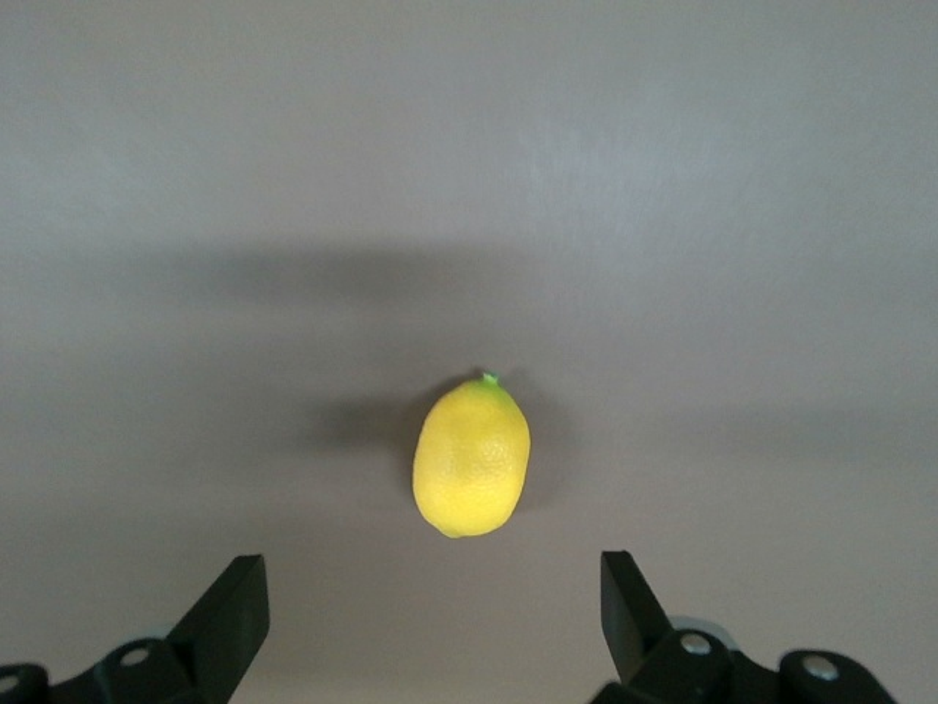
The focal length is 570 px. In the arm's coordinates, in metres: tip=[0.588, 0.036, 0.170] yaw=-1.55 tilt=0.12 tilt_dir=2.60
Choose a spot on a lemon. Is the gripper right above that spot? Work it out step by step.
Lemon: pixel (474, 446)
Where the gripper would land: (464, 422)
Offset right in the image ≈ 0.005 m
Offset up in the image ≈ -0.011 m
Image right, in the arm's axes = (cos(yaw), sin(yaw)) = (cos(-1.55), sin(-1.55)) = (0.021, -1.000)
Image up, in the arm's axes = (-sin(yaw), cos(yaw)) = (1.000, 0.021)
Move = offset right × image right + offset up × image up = 0.005 × (0.021, -1.000) + (-0.011) × (1.000, 0.021) = (-0.011, -0.005) m
Goal = tip + move = (0.588, 0.036) + (-0.011, -0.005) = (0.577, 0.031) m
Length of the move = √((-0.011)² + (-0.005)²) = 0.012 m
Lined up (within 0.02 m)? 0.012 < 0.02, so yes
